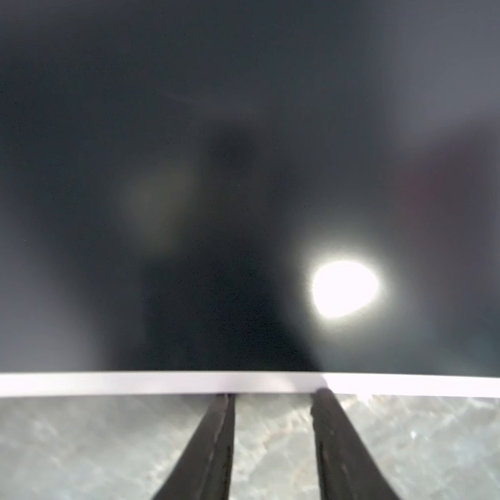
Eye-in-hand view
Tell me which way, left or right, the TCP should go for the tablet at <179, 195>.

Pretty sure it's left.

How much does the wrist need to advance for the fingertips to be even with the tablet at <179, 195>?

Roughly 0.9 cm ahead of the tips.

